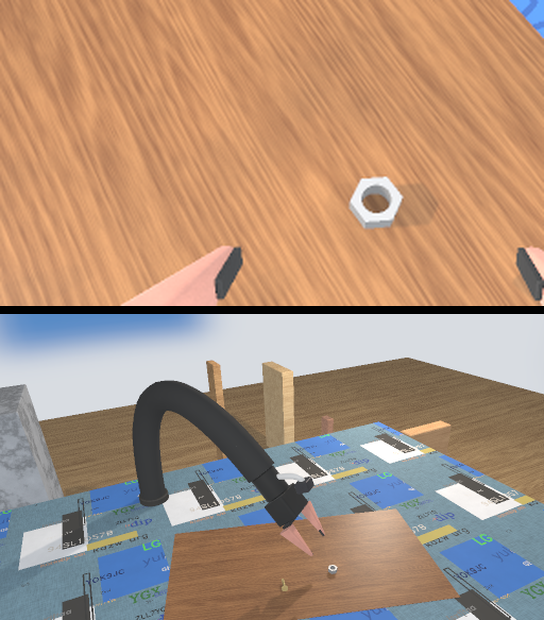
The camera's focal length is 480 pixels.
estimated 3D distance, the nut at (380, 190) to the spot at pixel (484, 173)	0.050 m
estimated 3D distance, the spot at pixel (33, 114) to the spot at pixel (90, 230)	0.065 m
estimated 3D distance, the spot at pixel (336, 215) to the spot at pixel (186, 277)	0.099 m
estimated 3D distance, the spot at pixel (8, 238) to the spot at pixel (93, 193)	0.035 m
